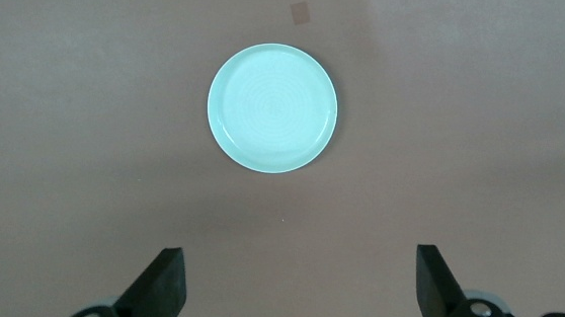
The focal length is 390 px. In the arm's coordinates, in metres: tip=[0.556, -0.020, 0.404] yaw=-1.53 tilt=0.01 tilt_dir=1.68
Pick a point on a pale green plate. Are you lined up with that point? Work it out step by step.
Pale green plate: at (270, 100)
Spot straight below the gripper: (324, 123)
Gap right in the image ≈ -0.078 m
Gap up in the image ≈ 0.035 m
Image right, in the arm's axes = (cos(yaw), sin(yaw)) = (cos(-1.53), sin(-1.53)) = (0.041, -0.999)
Image up, in the arm's axes = (-sin(yaw), cos(yaw)) = (0.999, 0.041)
Move = gap right · image right + gap up · image up = -0.078 · (0.041, -0.999) + 0.035 · (0.999, 0.041) = (0.032, 0.079) m
Target = tip + move = (0.556, -0.020) + (0.032, 0.079) = (0.588, 0.059) m
Length of the move = √(0.032² + 0.079²) = 0.085 m
Lined up (within 0.02 m)? 0.085 ≥ 0.02, so no
